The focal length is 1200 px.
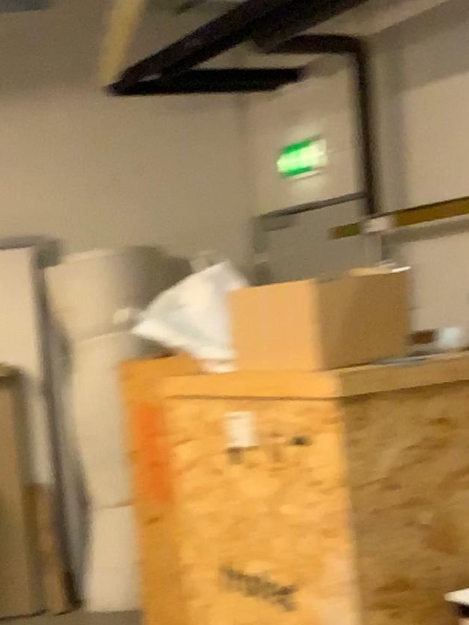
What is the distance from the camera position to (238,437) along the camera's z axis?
344 cm

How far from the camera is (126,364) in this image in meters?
3.90

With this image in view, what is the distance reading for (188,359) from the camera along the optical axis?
12.2 feet

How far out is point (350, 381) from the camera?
3257mm

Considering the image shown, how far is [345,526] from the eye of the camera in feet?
10.5

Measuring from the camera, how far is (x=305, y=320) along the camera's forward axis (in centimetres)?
338
